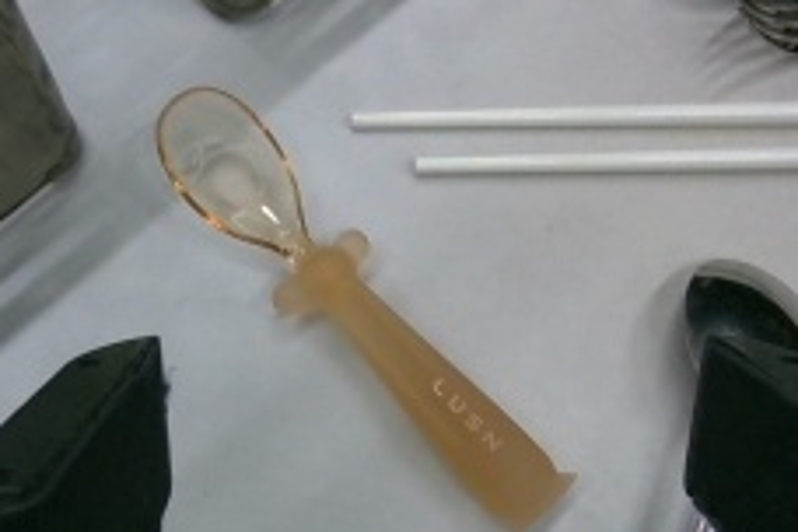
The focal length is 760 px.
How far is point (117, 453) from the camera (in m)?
0.081
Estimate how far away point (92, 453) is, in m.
0.075
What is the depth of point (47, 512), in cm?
6.6
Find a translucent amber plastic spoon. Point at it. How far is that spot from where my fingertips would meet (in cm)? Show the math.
Where the fingertips would meet: at (434, 380), depth ≈ 11.4 cm
Translucent amber plastic spoon: at (229, 169), depth ≈ 19.7 cm
Ahead = object depth - fingertip depth = 19.7 - 11.4 = 8.3 cm
Right of the fingertips ≈ -4.6 cm
Down from the fingertips ≈ -4.9 cm
Straight-line distance = √(ahead² + right² + down²) = √(8.3² + (-4.6)² + (-4.9)²) = 10.7 cm
